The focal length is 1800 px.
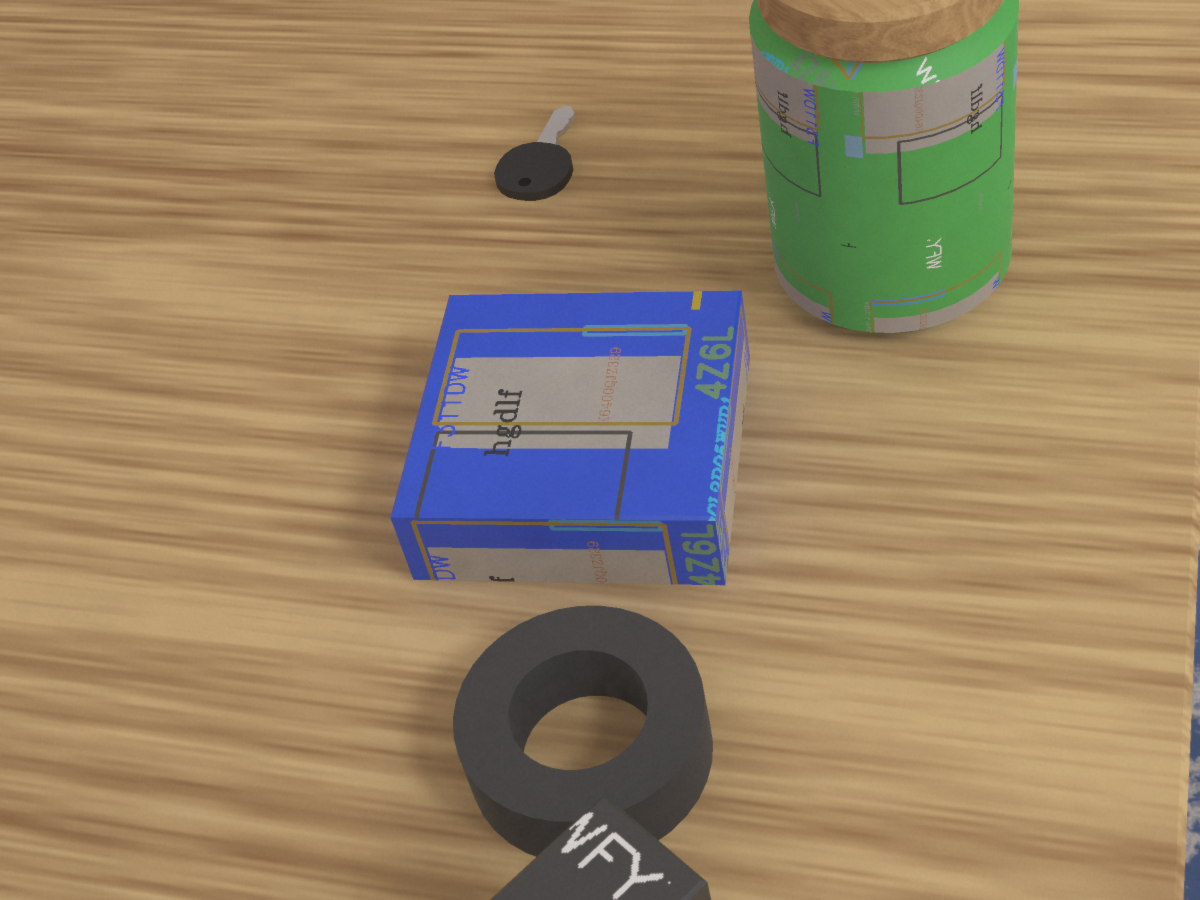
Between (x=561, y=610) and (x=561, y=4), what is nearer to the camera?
(x=561, y=610)

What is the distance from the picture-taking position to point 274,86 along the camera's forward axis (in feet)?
2.022

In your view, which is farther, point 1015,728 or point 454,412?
point 454,412

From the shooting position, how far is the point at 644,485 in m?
0.437

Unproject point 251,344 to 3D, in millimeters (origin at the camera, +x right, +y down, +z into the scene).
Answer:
(-103, -31, 532)

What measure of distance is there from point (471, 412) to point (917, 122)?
0.133 meters

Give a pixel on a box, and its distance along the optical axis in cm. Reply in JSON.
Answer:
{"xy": [578, 440], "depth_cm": 45.0}

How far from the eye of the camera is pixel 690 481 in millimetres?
436

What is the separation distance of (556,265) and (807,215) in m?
0.094

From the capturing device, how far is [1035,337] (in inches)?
19.17

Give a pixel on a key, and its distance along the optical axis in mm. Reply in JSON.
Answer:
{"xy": [538, 163], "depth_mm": 562}

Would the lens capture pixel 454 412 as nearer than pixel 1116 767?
No

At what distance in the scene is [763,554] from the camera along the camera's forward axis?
45.2 cm

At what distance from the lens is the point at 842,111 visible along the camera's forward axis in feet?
1.427

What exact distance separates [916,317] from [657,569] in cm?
10.4

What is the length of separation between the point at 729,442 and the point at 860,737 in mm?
83

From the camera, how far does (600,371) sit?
0.465m

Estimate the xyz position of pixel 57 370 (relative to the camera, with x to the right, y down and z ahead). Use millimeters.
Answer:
(-162, -24, 537)

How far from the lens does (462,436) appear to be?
0.457 m
